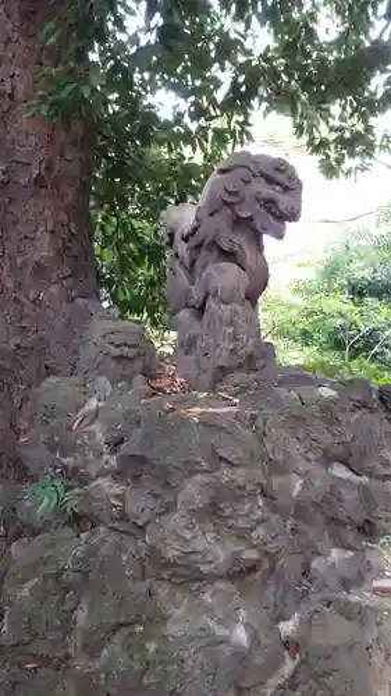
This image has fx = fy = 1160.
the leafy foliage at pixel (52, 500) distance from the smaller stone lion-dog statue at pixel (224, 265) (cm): 85
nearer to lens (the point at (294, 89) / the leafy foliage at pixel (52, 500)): leafy foliage at pixel (52, 500)
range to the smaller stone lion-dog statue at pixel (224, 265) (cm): 343
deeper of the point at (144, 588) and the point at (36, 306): point at (36, 306)
